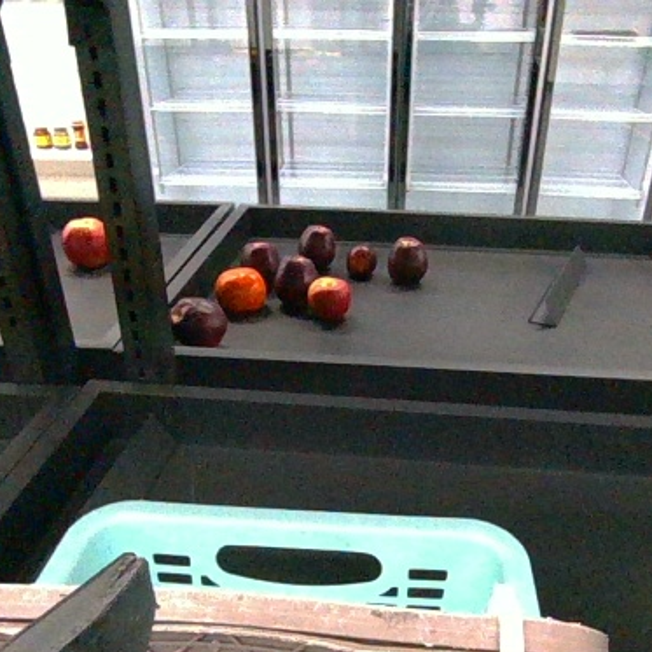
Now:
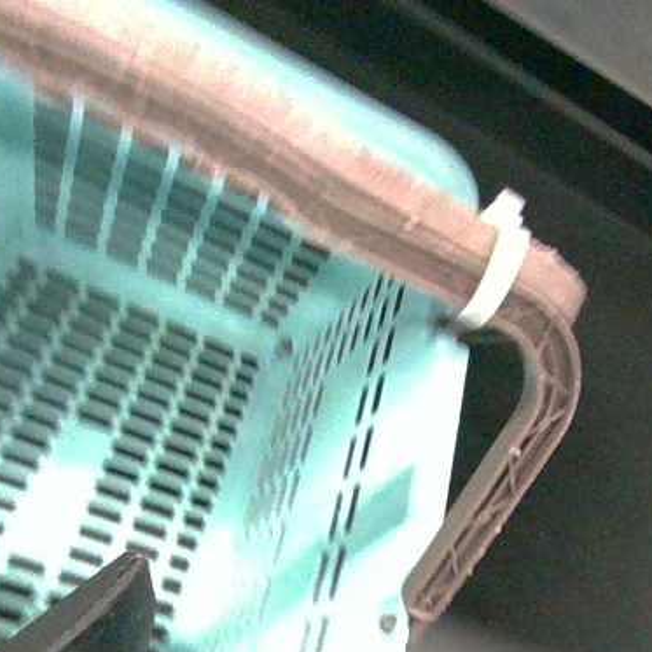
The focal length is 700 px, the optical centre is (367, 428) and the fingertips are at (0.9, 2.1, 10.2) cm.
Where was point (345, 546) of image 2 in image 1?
out of view
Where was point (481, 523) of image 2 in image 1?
out of view
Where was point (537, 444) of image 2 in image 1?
out of view
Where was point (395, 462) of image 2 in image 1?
out of view
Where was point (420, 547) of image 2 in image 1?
out of view
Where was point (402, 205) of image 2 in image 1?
[415, 638]
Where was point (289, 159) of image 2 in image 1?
[320, 645]
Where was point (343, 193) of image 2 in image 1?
[368, 648]
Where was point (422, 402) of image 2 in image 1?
out of view
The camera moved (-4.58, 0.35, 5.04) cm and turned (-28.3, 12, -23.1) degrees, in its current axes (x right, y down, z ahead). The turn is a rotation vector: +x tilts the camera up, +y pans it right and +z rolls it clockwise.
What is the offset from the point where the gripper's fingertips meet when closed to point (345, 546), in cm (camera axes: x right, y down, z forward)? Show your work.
Match in image 1: out of view, so can't triangulate
Estimated depth ≈ 30.2 cm
Right of the camera = (x − centre x) × depth / focal length = (345 − 367) × 30.2 / 700 = -0.9 cm
Down from the camera = (y − centre y) × depth / focal length = (546 − 428) × 30.2 / 700 = 5.1 cm
From the fingertips = (right, down, depth) − fingertips = (-0.9, 5.1, 30.2) − (0.9, 2.1, 10.2) = (-1.8, 3.0, 20.0) cm
Between the fingers? no
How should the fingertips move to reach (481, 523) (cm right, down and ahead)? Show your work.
Match in image 1: out of view, so can't triangulate
Estimated depth ≈ 22.5 cm
Right of the camera = (x − centre x) × depth / focal length = (481 − 367) × 22.5 / 700 = 3.7 cm
Down from the camera = (y − centre y) × depth / focal length = (523 − 428) × 22.5 / 700 = 3.1 cm
From the fingertips = (right, down, depth) − fingertips = (3.7, 3.1, 22.5) − (0.9, 2.1, 10.2) = (2.8, 1.0, 12.3) cm
Between the fingers? no
